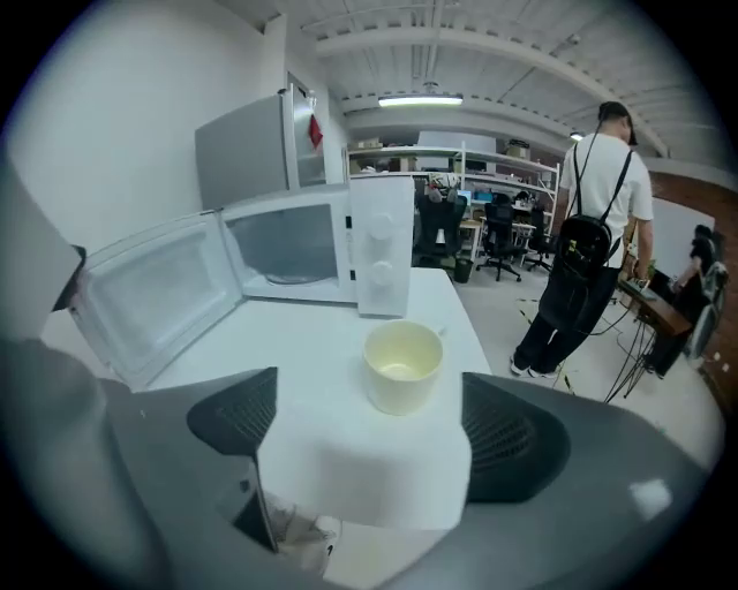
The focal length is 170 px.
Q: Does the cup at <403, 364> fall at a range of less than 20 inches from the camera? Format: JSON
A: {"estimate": true}
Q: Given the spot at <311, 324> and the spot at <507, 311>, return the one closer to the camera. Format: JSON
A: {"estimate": "spot at <311, 324>"}
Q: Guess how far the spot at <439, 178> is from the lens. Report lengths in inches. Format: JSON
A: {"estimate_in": 56.0}
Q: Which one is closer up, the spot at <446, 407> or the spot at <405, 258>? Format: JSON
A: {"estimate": "spot at <446, 407>"}
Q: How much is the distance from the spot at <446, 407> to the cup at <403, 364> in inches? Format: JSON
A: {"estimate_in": 3.2}
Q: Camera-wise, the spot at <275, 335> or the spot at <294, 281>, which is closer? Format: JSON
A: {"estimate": "spot at <275, 335>"}
